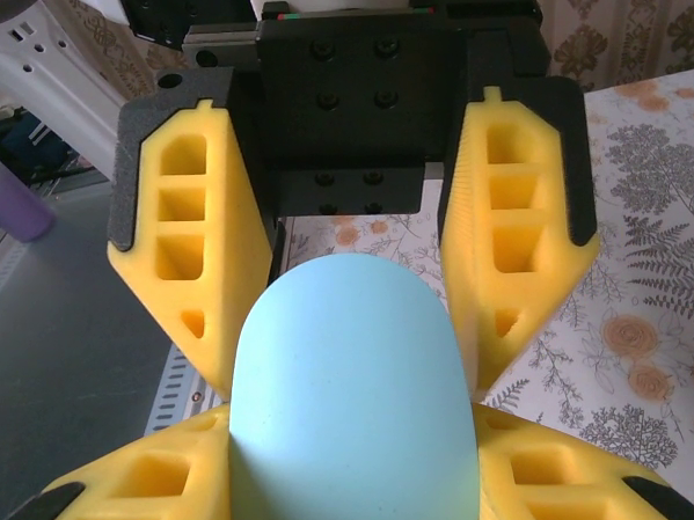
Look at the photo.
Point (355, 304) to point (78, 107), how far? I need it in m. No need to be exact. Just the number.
0.37
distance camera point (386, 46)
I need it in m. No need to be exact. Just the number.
0.12
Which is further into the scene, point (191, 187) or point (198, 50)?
point (198, 50)
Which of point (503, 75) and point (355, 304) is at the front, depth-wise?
point (355, 304)
